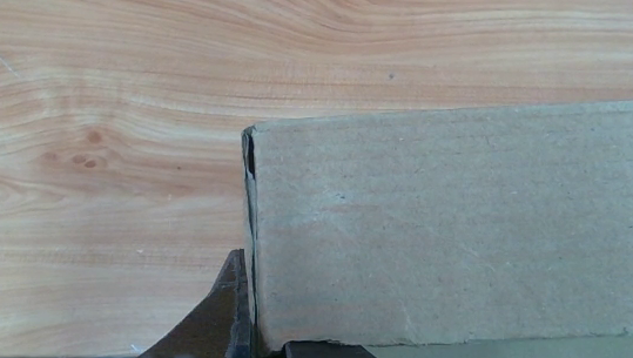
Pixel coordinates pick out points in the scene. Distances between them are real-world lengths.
Q: distance between pixel <123, 350> and pixel <398, 312>?
0.123 metres

Please report the distance between the lens and pixel <193, 318>.
0.092 metres

How much distance lies between pixel <193, 81> and pixel <264, 14>, point to point?
0.043 metres

